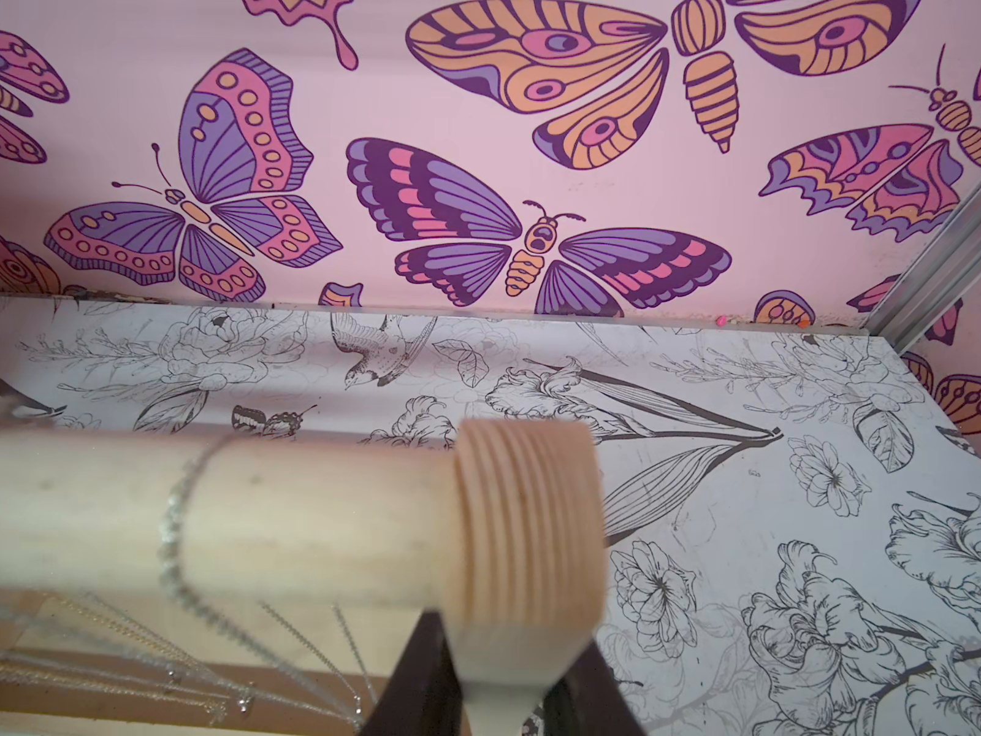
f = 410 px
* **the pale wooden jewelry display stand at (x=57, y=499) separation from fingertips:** 0.079 metres
